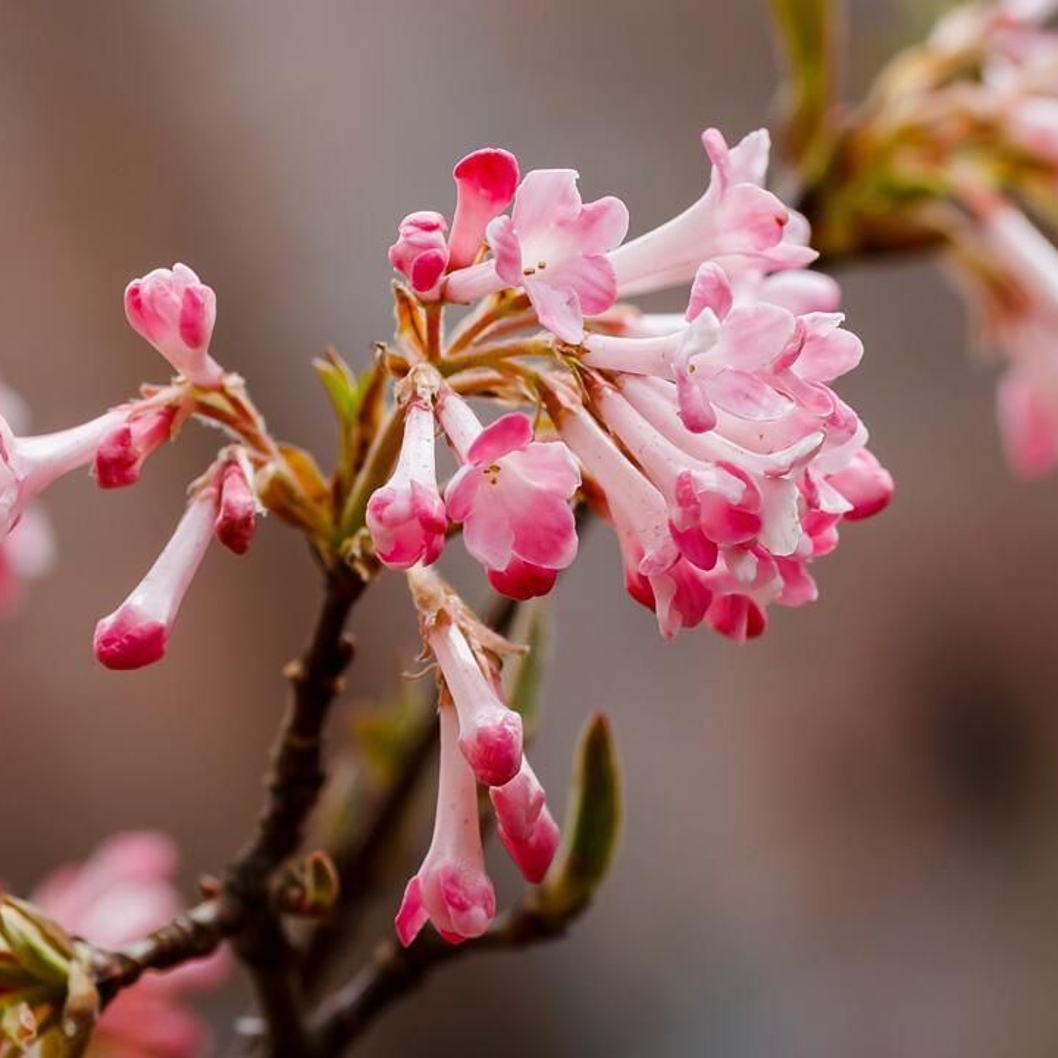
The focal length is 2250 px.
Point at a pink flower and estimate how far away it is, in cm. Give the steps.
Pixel: (735, 356)
Edges: (587, 353), (857, 360)
Apparent size = sqrt((857 - 587)^2 + (360 - 353)^2) = 270 px
Real size ≈ 1.3 cm
Distance from the camera = focal length * real size / apparent size = 2250 * 1.3 / 270 = 10.8 cm
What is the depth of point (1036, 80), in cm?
15.7
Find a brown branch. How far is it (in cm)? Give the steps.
Pixel: (290, 816)
Edges: (266, 1052), (338, 563)
Apparent size = sqrt((338 - 266)^2 + (1052 - 563)^2) = 494 px
Real size ≈ 2.7 cm
Distance from the camera = focal length * real size / apparent size = 2250 * 2.7 / 494 = 12.3 cm
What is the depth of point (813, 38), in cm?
15.8
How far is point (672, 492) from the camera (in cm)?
11.2
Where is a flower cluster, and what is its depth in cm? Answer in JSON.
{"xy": [520, 476], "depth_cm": 10.8}
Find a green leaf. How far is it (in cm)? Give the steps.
Pixel: (585, 828)
Edges: (565, 919), (609, 722)
Apparent size = sqrt((609 - 565)^2 + (919 - 722)^2) = 202 px
Real size ≈ 1.2 cm
Distance from the camera = focal length * real size / apparent size = 2250 * 1.2 / 202 = 13.4 cm
